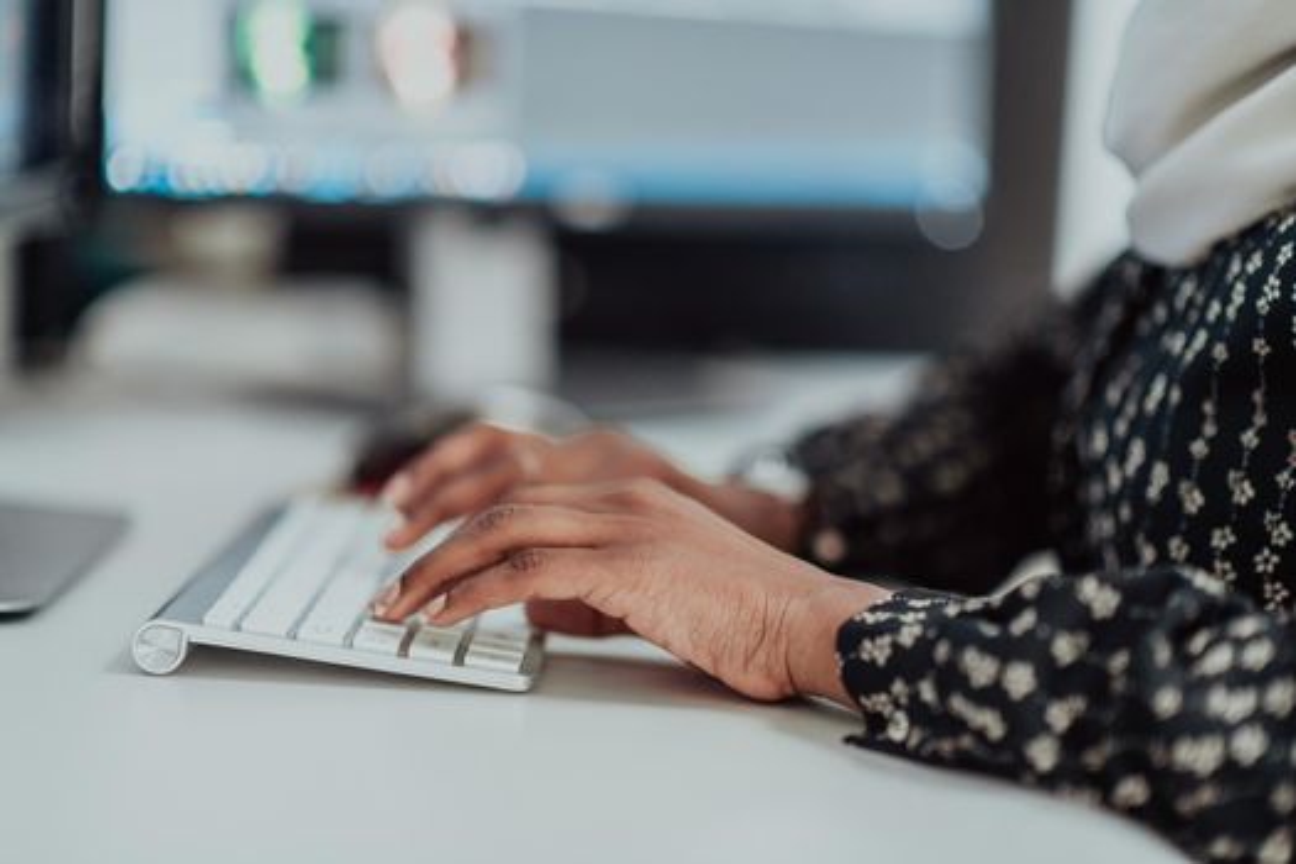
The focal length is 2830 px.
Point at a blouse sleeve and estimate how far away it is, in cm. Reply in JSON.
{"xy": [944, 470], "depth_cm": 122.4}
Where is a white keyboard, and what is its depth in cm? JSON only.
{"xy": [327, 606], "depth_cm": 99.4}
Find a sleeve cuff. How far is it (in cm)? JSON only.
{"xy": [892, 665], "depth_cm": 91.7}
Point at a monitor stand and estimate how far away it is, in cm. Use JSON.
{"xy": [480, 304], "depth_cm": 148.7}
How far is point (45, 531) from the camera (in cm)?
110.1
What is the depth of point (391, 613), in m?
0.973
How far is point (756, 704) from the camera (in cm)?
96.0
